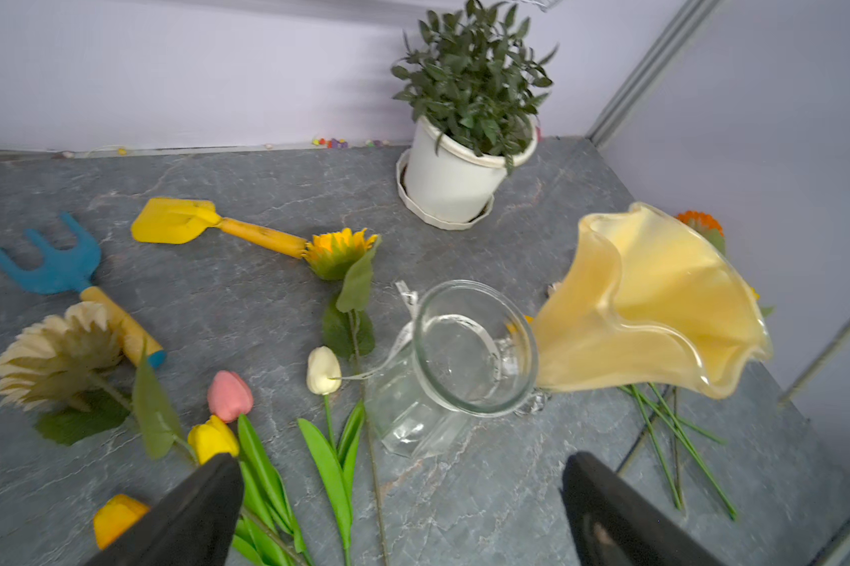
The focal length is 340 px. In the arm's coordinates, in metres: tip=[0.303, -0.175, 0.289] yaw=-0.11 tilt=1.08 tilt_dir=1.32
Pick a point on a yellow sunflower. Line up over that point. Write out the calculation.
Yellow sunflower: at (340, 248)
Spot straight below the gripper: (322, 506)
Error right in the picture ≈ -0.011 m (measured parallel to the ground, though from here the point appears right of the landing spot)
Error up in the picture ≈ 0.233 m
Picture right, in the arm's axes = (cos(yaw), sin(yaw)) = (cos(-0.11), sin(-0.11)) = (0.994, -0.110)
Picture up, in the arm's axes = (-sin(yaw), cos(yaw)) = (0.110, 0.994)
Move = error right * picture right + error up * picture up = -0.011 * (0.994, -0.110) + 0.233 * (0.110, 0.994) = (0.015, 0.233) m
New position = tip + move = (0.303, -0.175) + (0.015, 0.233) = (0.318, 0.058) m
Length of the move = sqrt(0.015^2 + 0.233^2) = 0.233 m
Lined up already (within 0.02 m)? 0.233 >= 0.02, so no
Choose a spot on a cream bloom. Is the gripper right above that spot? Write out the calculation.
Cream bloom: at (53, 356)
Spot straight below the gripper: (322, 506)
Error right in the picture ≈ -0.222 m
Error up in the picture ≈ 0.089 m
Picture right, in the arm's axes = (cos(yaw), sin(yaw)) = (cos(-0.11), sin(-0.11)) = (0.994, -0.110)
Picture up, in the arm's axes = (-sin(yaw), cos(yaw)) = (0.110, 0.994)
Move = error right * picture right + error up * picture up = -0.222 * (0.994, -0.110) + 0.089 * (0.110, 0.994) = (-0.211, 0.113) m
New position = tip + move = (0.303, -0.175) + (-0.211, 0.113) = (0.092, -0.062) m
Length of the move = sqrt((-0.211)^2 + 0.113^2) = 0.239 m
Lined up (within 0.02 m)? 0.239 >= 0.02, so no
